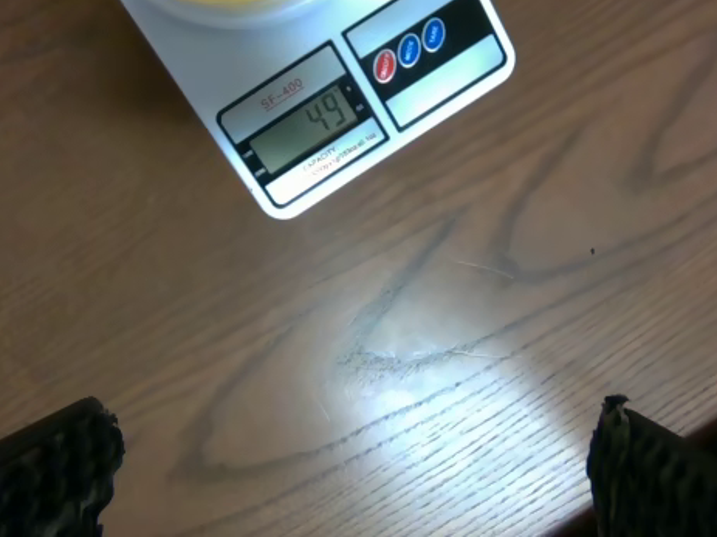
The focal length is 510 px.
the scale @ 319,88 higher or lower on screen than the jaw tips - higher
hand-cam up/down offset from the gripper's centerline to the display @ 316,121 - up by 1 inch
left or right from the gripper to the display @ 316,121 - left
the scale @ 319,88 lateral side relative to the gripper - left
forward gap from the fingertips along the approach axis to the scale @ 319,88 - 7 inches
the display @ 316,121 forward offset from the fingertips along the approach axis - 7 inches
